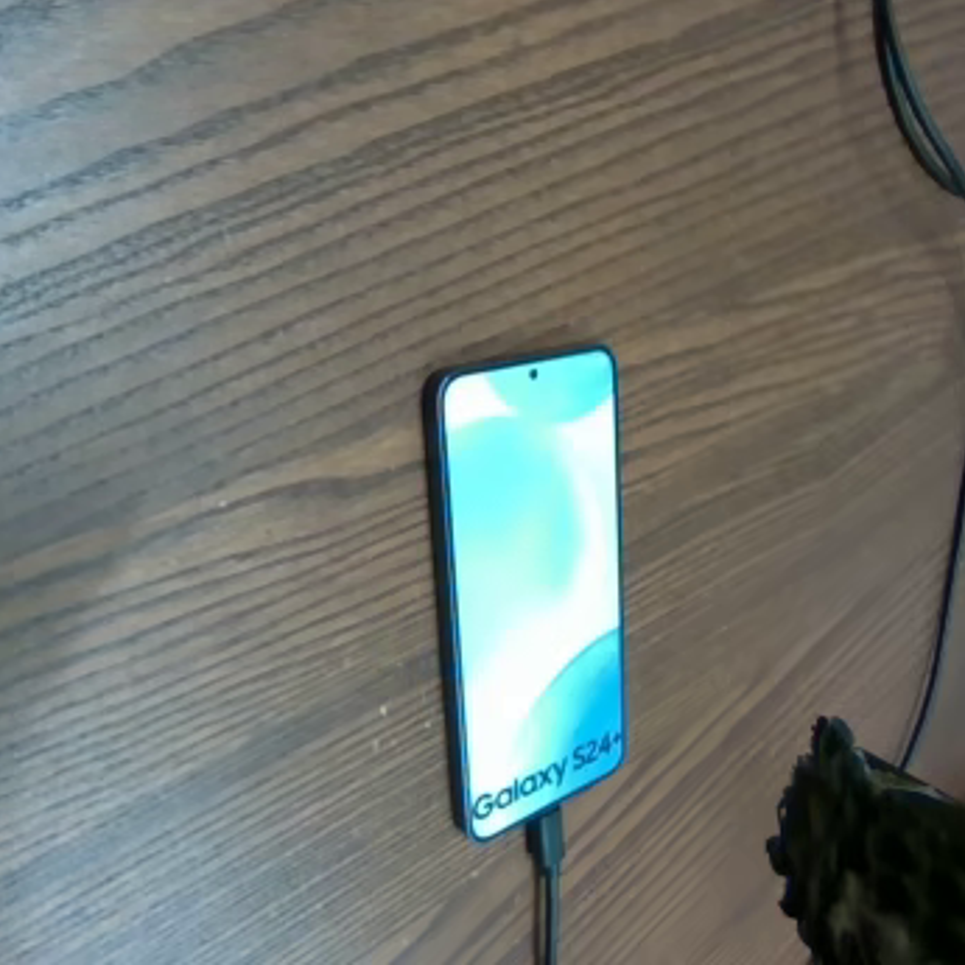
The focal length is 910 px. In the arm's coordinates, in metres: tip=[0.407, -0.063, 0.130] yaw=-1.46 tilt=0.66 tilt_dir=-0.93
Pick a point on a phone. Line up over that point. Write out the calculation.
Phone: pixel (524, 415)
Spot straight below the gripper: (30, 534)
Gap right in the image: about 0.147 m
Gap up in the image: about 0.023 m
Image right, in the arm's axes = (cos(yaw), sin(yaw)) = (cos(-1.46), sin(-1.46)) = (0.111, -0.994)
Image up, in the arm's axes = (-sin(yaw), cos(yaw)) = (0.994, 0.111)
Move = gap right * image right + gap up * image up = 0.147 * (0.111, -0.994) + 0.023 * (0.994, 0.111) = (0.039, -0.144) m
Goal = tip + move = (0.407, -0.063) + (0.039, -0.144) = (0.446, -0.207) m
Length of the move = sqrt(0.039^2 + (-0.144)^2) = 0.149 m
Lined up before the move (within 0.02 m)? 0.149 >= 0.02, so no
